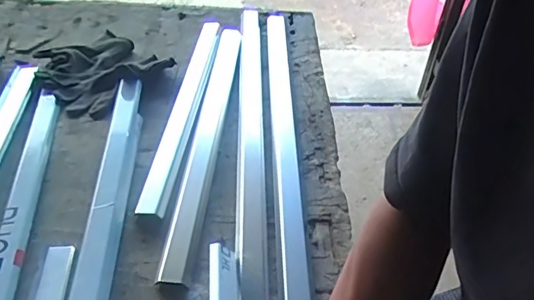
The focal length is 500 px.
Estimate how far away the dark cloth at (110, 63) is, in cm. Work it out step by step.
Edge pixels: (70, 117), (155, 55)
Actual size ≈ 20.2 cm
Size in the image = √((155 − 70)² + (117 − 55)²) = 105 px
Distance from the camera = focal length × actual size / size in the image = 500 × 20.2 / 105 = 96.2 cm
